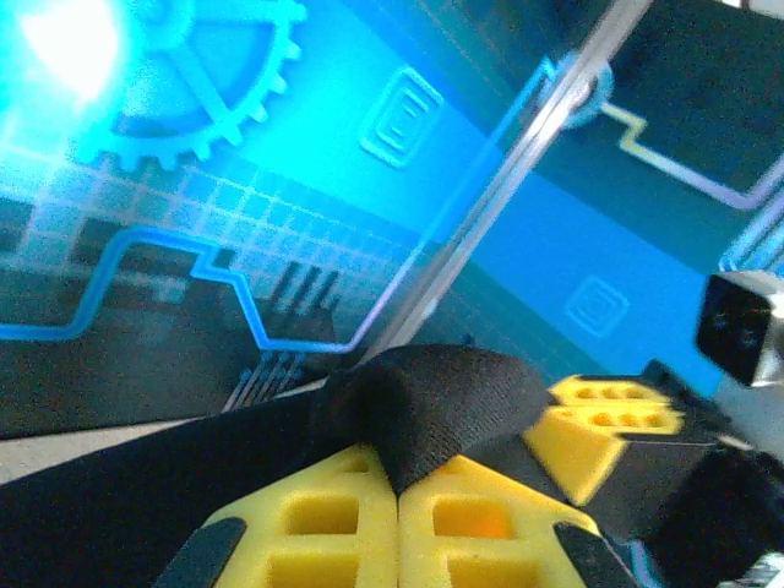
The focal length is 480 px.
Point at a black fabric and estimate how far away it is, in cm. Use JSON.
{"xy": [423, 403], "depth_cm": 7.1}
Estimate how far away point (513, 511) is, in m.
0.07
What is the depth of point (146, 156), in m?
0.45
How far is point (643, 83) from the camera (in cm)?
72.9
